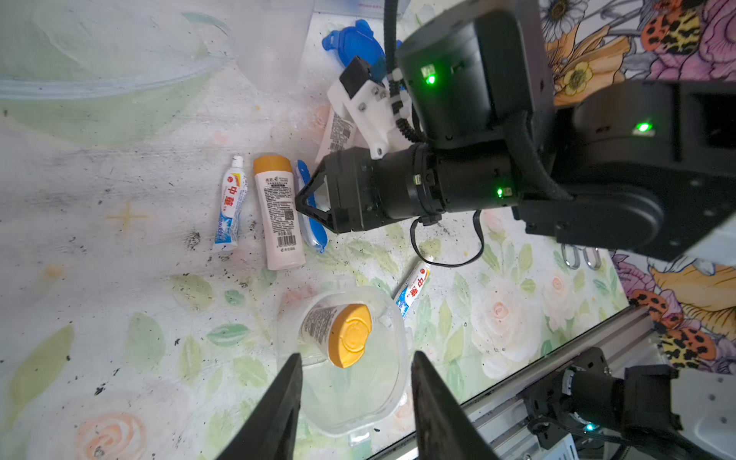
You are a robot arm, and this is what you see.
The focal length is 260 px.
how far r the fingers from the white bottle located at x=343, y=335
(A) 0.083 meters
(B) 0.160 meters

A

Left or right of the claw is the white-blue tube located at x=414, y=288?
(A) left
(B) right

B

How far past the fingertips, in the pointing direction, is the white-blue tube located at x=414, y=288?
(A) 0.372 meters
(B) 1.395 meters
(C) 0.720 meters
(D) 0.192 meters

D

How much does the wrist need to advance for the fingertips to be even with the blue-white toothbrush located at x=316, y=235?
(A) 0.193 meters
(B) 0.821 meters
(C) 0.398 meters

A

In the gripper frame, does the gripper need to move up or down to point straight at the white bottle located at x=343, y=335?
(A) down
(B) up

A

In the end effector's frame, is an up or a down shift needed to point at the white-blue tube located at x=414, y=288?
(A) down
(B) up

A

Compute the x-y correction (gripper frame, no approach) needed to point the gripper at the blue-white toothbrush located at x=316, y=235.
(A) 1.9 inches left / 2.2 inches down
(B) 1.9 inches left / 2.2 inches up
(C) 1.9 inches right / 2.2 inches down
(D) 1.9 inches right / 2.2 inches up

A

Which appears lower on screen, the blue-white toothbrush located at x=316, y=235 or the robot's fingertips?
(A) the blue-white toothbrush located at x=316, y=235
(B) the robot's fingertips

B

